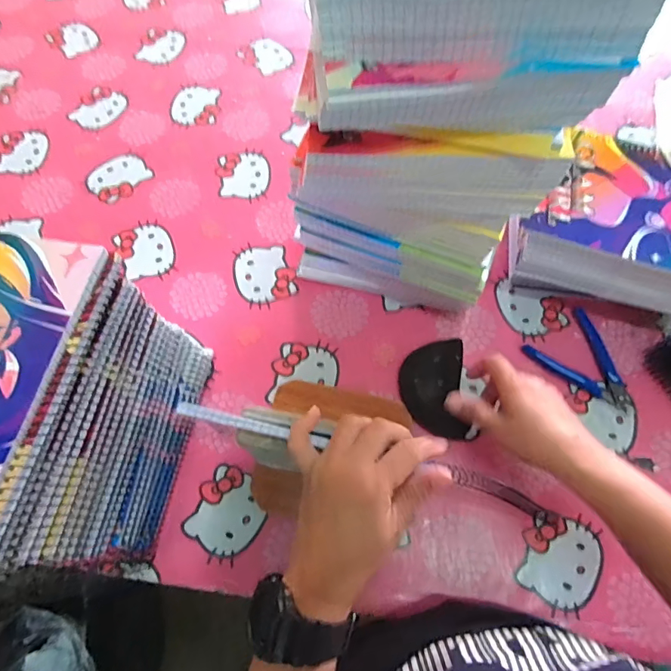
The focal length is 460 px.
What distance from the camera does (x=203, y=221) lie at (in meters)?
0.599

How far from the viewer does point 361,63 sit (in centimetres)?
29.6

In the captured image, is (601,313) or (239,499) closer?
(239,499)

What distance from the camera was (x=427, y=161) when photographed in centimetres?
35.1

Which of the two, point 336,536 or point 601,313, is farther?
point 601,313

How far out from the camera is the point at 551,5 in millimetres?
265

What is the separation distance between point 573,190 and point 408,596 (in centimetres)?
42.9

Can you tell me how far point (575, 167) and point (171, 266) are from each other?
1.546ft

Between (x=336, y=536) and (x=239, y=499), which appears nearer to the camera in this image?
(x=336, y=536)

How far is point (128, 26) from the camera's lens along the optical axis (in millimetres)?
756

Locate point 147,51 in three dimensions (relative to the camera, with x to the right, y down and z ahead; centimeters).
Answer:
(-29.9, -45.2, 73.1)

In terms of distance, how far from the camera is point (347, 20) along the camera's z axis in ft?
0.904

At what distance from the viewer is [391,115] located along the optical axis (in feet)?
1.020

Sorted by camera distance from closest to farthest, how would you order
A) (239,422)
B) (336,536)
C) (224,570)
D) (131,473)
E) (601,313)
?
(336,536)
(239,422)
(131,473)
(224,570)
(601,313)

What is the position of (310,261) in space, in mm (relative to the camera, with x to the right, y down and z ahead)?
(-29, -86, 533)

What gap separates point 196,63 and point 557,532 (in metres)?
0.801

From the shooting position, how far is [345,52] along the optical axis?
29.1 centimetres

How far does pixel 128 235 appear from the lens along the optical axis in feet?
1.935

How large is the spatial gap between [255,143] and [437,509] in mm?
527

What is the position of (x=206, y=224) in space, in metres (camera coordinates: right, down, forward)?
(-0.167, -0.145, 0.597)

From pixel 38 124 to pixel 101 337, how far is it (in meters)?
0.539

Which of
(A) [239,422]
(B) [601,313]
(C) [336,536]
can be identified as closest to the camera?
(C) [336,536]

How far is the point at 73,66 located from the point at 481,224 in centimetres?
70.7
